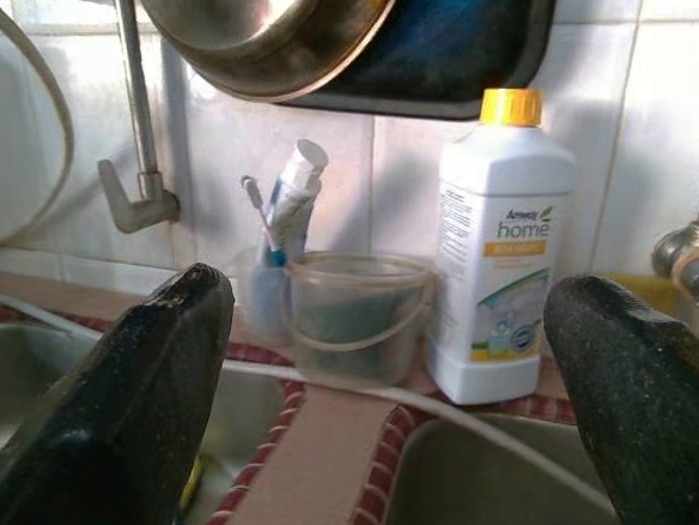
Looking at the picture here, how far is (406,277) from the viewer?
0.354 metres

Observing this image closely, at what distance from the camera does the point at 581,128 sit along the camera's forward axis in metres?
0.378

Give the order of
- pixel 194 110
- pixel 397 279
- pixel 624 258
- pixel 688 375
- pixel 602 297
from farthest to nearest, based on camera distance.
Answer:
pixel 194 110 → pixel 624 258 → pixel 397 279 → pixel 602 297 → pixel 688 375

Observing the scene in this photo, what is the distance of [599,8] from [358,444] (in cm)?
35.8

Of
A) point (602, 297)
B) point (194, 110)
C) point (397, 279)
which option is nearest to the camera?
point (602, 297)

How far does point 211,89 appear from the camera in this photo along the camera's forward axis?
0.457 meters

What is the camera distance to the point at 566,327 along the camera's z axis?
0.092m

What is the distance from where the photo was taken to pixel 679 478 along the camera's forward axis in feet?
0.201

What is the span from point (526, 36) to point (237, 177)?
0.929ft

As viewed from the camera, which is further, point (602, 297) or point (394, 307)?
point (394, 307)

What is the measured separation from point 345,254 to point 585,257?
0.678 feet

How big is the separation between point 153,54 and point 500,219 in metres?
0.363

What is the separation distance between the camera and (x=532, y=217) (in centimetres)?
32.3

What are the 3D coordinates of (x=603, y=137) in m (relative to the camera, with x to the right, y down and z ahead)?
(0.199, -0.098, 0.376)

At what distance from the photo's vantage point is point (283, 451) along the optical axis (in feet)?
1.053

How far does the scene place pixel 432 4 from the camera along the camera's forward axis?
1.090 ft

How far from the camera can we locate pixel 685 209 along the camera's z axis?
0.375 metres

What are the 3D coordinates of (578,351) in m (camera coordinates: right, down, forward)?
(0.042, 0.016, 0.087)

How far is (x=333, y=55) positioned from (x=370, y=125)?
0.082m

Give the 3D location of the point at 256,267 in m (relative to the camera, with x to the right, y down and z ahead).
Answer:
(-0.082, 0.004, 0.423)

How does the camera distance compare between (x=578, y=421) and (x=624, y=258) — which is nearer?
(x=578, y=421)

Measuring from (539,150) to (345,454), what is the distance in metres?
0.237

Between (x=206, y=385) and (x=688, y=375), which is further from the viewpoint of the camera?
(x=206, y=385)
